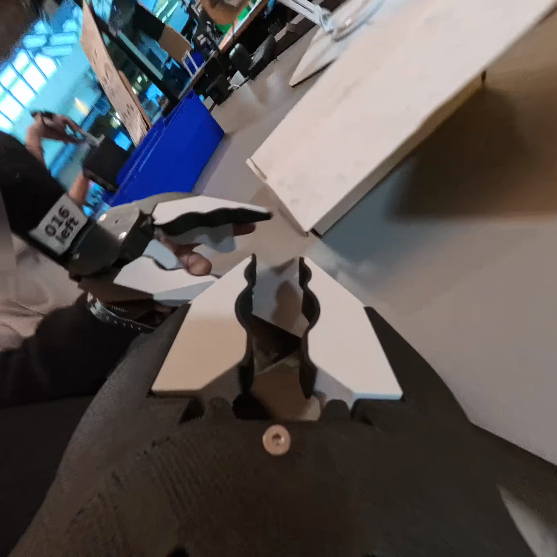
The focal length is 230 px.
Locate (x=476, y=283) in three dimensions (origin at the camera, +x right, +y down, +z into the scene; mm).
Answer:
(98, 2, 115)

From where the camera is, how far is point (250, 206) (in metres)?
0.173

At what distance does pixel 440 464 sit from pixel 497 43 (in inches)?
6.19

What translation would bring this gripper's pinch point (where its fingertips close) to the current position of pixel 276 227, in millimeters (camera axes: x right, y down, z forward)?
(-2, -40, 98)

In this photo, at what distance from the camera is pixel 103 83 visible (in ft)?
3.719

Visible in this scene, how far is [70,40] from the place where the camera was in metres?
4.488

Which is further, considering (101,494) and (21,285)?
(21,285)

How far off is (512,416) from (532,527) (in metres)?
0.033

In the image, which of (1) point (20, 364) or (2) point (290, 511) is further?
(1) point (20, 364)

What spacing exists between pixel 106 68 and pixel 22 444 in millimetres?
1451

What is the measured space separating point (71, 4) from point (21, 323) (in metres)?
6.767

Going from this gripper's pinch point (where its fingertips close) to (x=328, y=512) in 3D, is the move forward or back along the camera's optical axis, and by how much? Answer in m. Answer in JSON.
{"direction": "back", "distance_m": 0.112}

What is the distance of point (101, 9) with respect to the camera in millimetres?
4647

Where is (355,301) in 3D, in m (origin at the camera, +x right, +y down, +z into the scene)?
(0.032, 0.010, 0.097)

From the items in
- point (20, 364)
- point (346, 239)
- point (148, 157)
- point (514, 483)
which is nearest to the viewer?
point (514, 483)

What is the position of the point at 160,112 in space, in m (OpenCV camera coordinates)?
(-1.792, -2.523, 3.543)

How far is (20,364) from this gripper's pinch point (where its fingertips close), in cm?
35.9

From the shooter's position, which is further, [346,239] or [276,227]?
[276,227]

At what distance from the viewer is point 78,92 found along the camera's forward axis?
15.386 ft

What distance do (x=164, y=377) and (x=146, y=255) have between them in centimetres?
13.1

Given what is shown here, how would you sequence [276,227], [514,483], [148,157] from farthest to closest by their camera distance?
[148,157] > [276,227] > [514,483]

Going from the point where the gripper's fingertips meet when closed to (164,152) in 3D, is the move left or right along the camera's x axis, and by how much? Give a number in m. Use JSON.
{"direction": "left", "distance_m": 0.235}

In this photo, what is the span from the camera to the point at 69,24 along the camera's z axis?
14.693ft

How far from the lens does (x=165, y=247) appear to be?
209mm

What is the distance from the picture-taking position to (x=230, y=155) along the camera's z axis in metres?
0.468

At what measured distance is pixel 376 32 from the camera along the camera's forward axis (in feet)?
0.535

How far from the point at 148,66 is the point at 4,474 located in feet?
6.276
